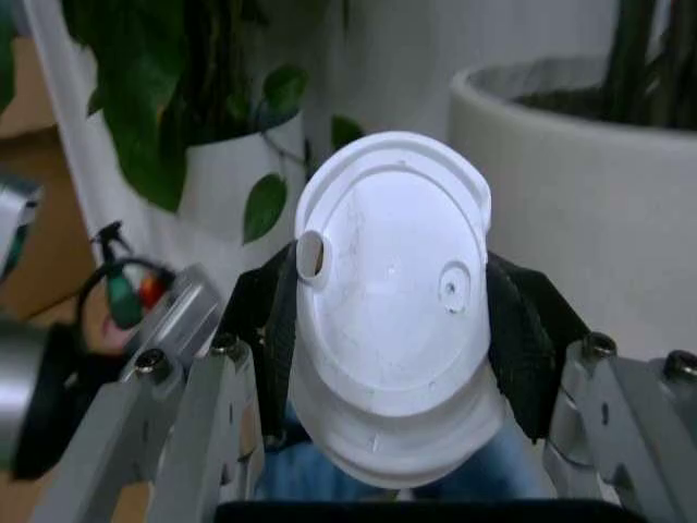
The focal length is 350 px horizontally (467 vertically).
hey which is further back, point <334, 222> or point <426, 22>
I think point <426, 22>.
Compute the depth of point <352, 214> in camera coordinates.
Point <352, 214> sits about 0.140 m away.
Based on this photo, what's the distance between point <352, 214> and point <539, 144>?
About 0.188 m apart.
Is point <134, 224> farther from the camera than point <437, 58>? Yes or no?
Yes
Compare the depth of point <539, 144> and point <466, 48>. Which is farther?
It would be point <466, 48>.
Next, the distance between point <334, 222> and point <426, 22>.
It's about 0.813 m.
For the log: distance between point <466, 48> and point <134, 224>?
The distance is about 0.912 m.
